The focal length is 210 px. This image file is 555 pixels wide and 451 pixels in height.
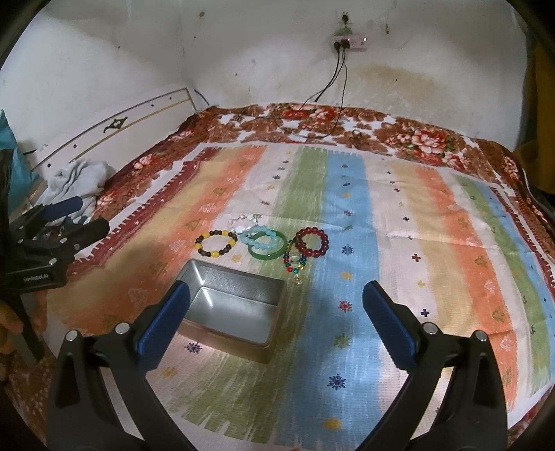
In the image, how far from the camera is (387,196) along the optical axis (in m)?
0.491

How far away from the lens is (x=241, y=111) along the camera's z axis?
3.438 feet

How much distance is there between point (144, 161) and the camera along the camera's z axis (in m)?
0.736

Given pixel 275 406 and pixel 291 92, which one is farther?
pixel 291 92

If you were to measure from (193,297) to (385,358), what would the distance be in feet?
0.966

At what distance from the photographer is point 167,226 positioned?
445 mm

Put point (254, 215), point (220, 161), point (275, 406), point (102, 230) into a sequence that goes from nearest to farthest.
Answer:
point (102, 230)
point (275, 406)
point (254, 215)
point (220, 161)

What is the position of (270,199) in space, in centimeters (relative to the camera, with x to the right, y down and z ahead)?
(-1.6, -6.1, 50.7)

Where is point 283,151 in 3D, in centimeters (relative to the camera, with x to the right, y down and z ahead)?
(2.0, -25.4, 71.4)

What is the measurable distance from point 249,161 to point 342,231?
1.310ft

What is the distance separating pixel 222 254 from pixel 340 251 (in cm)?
21.5

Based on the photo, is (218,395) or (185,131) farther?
(185,131)

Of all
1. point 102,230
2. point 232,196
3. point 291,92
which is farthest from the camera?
point 291,92

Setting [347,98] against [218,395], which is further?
[347,98]

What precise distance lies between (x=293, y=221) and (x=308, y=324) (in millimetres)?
224

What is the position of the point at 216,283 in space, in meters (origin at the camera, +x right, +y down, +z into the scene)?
(-0.092, 0.090, 0.306)

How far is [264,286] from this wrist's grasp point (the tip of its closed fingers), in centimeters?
15.5

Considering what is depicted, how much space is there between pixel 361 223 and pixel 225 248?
11.07 inches

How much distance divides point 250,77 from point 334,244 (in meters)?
1.095

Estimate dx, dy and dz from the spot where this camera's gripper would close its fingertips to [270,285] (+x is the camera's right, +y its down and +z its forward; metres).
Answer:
(-0.010, 0.044, 0.143)

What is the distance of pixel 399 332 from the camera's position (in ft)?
0.223

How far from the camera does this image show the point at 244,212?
47.2 centimetres

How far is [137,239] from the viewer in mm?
409

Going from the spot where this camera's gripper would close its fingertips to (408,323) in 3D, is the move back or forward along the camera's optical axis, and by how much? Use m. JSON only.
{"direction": "back", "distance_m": 0.061}

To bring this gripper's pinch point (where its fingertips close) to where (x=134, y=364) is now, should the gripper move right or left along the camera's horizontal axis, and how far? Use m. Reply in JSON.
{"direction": "left", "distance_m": 0.048}

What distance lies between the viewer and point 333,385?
197 mm

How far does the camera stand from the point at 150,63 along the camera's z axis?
30.28 inches
